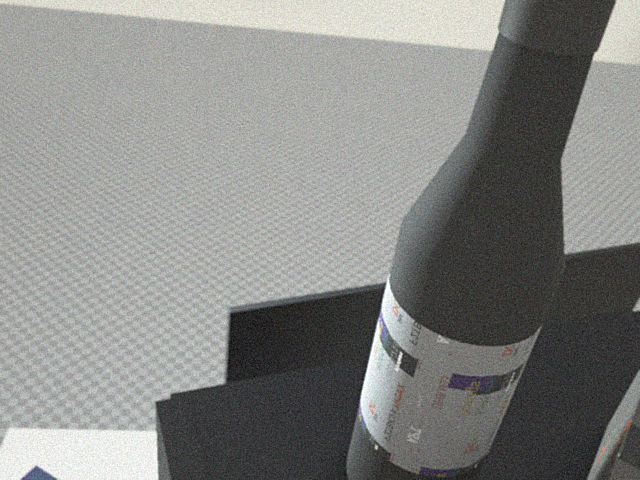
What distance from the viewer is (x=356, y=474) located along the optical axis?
303 millimetres

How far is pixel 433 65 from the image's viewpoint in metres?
4.541

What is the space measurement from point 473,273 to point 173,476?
17.6cm

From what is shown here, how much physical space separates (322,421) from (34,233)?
2430 mm

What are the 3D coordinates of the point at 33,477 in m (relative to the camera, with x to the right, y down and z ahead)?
(-0.378, 0.313, 0.877)

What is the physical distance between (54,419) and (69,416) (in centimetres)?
3.9

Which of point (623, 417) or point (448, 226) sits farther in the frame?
point (623, 417)

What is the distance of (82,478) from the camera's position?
0.925m

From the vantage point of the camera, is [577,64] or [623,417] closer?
[577,64]

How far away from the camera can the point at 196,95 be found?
3691mm

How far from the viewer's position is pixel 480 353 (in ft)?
0.765

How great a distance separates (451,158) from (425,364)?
7.5 cm

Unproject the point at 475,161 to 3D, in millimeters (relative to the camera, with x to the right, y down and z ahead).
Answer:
(50, -25, 212)

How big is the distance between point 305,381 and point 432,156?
3.164 m

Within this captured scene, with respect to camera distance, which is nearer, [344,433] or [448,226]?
[448,226]

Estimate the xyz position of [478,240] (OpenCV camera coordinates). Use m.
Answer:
(0.051, 0.000, 0.214)

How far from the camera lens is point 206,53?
422.1cm

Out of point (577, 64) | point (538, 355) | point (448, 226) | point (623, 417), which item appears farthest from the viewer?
point (538, 355)

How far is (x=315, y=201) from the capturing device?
9.639 feet

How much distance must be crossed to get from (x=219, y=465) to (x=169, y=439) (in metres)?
0.028

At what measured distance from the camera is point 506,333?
22.9 cm

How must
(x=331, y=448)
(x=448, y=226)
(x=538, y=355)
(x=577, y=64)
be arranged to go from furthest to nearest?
(x=538, y=355) → (x=331, y=448) → (x=448, y=226) → (x=577, y=64)

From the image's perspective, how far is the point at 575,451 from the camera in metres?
0.344
